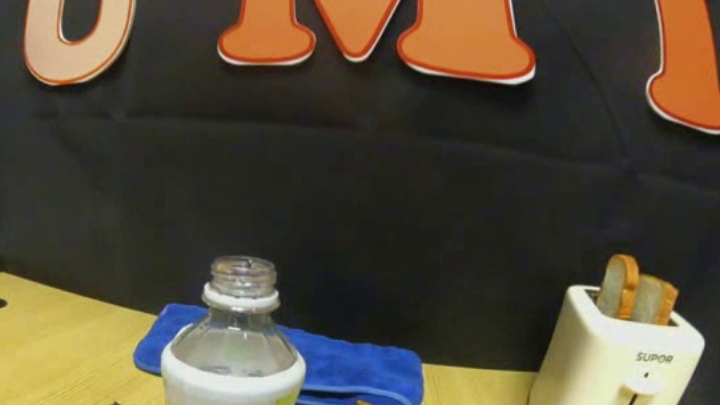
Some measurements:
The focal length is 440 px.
> What's the distance to the spot at pixel (332, 189) from the camera position (cm)?
44.5
> What is the Euclidean distance between the spot at pixel (35, 332) and the spot at pixel (332, 189) (cm)?
39.9
> Depth estimate for the spot at pixel (403, 251), please. Use cm.
44.8
> depth from camera for the spot at pixel (180, 29)
Use cm.
44.1
> Nearer to camera: the spot at pixel (467, 307), or the spot at pixel (474, 3)?
spot at pixel (474, 3)
> Distance of the spot at pixel (454, 75) from the lens (cm)?
40.5
